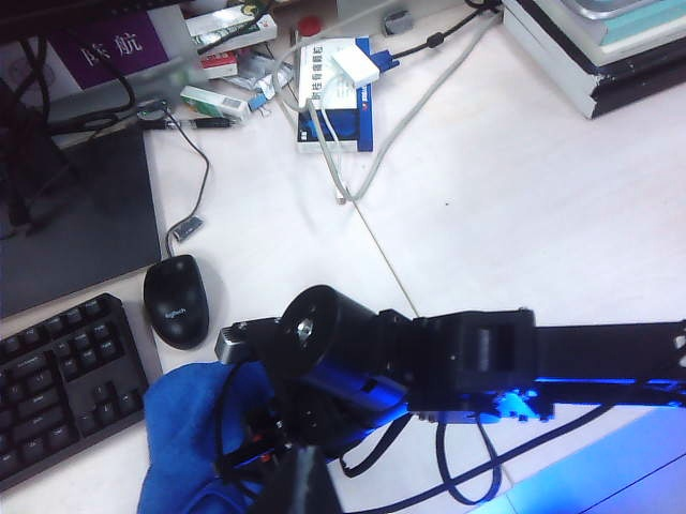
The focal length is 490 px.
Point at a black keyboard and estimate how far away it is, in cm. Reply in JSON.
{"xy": [72, 375], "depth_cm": 47.7}
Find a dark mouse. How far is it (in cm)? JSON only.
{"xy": [175, 299], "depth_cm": 50.9}
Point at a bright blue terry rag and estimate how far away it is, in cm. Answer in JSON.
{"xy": [182, 484], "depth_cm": 32.5}
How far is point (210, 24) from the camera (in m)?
0.674
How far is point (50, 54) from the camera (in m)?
0.548
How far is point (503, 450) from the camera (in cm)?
45.4
